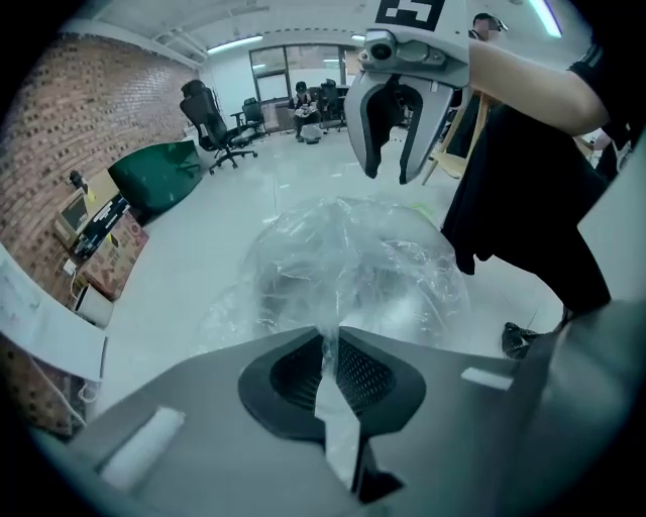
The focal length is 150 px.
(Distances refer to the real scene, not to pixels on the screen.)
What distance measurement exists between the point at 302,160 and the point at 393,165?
2.963 feet

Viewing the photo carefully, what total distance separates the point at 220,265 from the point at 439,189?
4.771ft

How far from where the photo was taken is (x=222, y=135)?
1.255 m

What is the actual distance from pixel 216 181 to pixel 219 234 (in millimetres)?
1100

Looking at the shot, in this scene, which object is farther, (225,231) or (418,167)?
(225,231)

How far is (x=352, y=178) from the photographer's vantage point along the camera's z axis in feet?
3.435

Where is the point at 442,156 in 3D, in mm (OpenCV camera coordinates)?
(702, -591, 687)

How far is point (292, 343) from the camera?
8.0cm

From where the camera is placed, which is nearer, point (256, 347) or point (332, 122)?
point (256, 347)

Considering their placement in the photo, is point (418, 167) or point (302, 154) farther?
point (302, 154)

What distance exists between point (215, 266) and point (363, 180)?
3.454ft

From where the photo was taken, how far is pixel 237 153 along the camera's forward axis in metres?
1.676

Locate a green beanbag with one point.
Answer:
[155, 173]

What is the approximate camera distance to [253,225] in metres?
0.755

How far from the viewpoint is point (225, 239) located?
0.704 meters

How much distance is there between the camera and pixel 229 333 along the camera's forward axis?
0.404 meters

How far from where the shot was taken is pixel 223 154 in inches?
64.03

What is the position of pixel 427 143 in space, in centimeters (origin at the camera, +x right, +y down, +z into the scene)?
(8.7, -9.4, 9.9)
